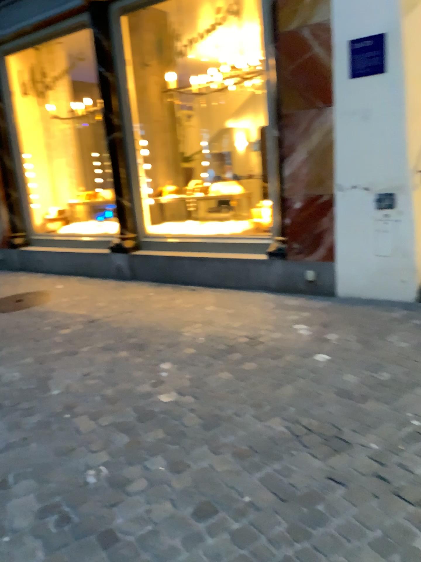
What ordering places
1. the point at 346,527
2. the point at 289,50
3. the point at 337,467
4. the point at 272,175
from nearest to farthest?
the point at 346,527
the point at 337,467
the point at 289,50
the point at 272,175

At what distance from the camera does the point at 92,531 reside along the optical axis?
1.73 m

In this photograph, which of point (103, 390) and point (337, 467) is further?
point (103, 390)

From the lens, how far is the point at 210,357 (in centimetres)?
313

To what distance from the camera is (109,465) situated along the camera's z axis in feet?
6.93

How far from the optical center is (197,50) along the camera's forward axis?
4750 millimetres

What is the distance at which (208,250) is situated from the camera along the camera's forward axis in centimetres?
489

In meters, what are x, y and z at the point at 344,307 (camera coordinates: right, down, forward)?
(1.10, 0.27, 3.87)

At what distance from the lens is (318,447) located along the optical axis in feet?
6.79

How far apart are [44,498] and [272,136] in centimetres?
331

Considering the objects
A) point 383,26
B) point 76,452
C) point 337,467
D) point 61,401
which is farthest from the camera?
point 383,26

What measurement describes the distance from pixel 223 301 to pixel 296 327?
1.00 m

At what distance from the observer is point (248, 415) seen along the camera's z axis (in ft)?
7.87

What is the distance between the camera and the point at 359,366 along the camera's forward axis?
2.79 metres

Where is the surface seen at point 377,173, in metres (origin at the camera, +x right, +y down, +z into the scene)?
(1.32, -0.80, 3.72)

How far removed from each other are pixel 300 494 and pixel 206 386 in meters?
1.03

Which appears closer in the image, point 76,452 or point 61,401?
point 76,452

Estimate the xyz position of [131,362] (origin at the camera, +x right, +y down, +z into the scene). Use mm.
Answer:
(-529, 592, 3203)

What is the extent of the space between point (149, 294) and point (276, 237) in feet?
4.60

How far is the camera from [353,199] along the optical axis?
3.87m

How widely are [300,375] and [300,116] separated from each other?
2.26 meters

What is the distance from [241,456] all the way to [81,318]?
2549mm

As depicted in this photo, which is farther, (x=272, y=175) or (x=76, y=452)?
(x=272, y=175)
